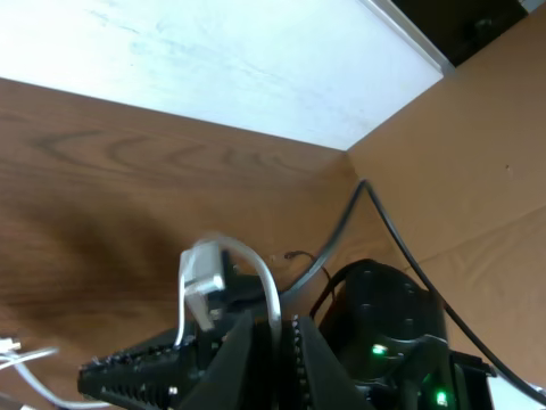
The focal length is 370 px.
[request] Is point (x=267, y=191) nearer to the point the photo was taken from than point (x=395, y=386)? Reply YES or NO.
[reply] NO
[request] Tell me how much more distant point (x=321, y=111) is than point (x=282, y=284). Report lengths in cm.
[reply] The depth of point (x=321, y=111) exceeds that of point (x=282, y=284) by 23.3 centimeters.
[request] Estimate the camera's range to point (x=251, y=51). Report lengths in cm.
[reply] The camera is separated from point (x=251, y=51) by 63.3 centimeters.
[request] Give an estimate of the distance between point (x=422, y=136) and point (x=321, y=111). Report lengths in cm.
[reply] The distance of point (x=422, y=136) from point (x=321, y=111) is about 32.7 centimeters.
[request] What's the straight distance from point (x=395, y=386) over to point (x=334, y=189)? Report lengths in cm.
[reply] The Euclidean distance from point (x=395, y=386) to point (x=334, y=189) measures 79.4 centimeters.
